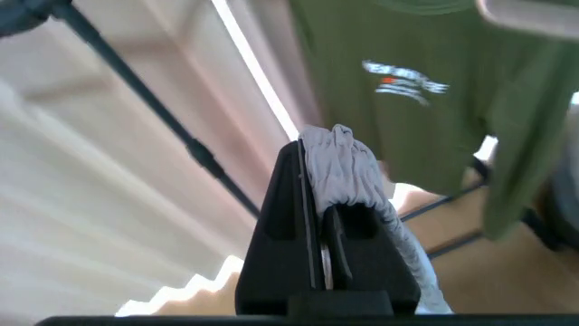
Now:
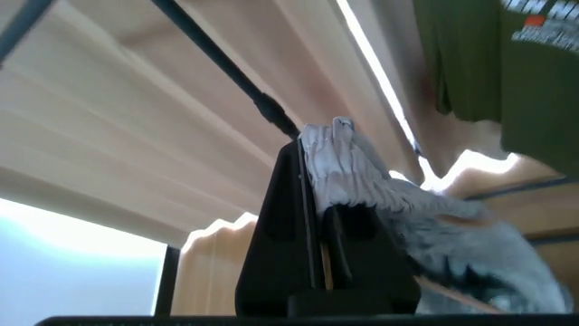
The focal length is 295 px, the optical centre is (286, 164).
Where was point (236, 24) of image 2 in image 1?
[159, 83]
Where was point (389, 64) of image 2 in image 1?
[295, 118]
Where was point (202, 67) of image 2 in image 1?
[120, 124]
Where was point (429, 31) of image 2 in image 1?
[322, 90]
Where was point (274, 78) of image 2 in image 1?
[195, 133]
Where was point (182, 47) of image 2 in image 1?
[100, 104]
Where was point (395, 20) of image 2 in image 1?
[296, 82]
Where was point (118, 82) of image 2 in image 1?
[16, 142]
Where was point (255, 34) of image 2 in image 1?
[177, 93]
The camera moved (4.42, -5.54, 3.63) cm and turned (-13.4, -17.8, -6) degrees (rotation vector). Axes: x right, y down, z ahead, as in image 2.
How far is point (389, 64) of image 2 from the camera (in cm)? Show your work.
Match in image 1: (295, 118)
Lens distortion: small
With the camera's turn undone = (295, 118) rotated by (13.4, 17.8, 6) degrees = (405, 44)
Shift in y = 44 - 64 = -20 px
Pixels from centre = 44 - 164 = -120 px
Depth = (focal length · move down - pixels from centre · move ahead) / shift = (295 · (-5.54) - (-120) · 3.63) / (-20) = (-1634.3 - (-435.6)) / (-20) = -1198.7 / (-20) = 59.9 cm
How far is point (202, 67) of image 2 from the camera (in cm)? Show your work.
Match in image 1: (120, 124)
Lens distortion: small
With the camera's turn undone = (120, 124) rotated by (13.4, 17.8, 6) degrees = (227, 47)
Shift in x = 227 - 202 = 25 px
Pixels from centre = 227 - 286 = -59 px
Depth = (focal length · move right - pixels from centre · move ahead) / shift = (295 · 4.42 - (-59) · 3.63) / 25 = (1303.9 - (-214.17)) / 25 = 1518.07 / 25 = 60.7 cm
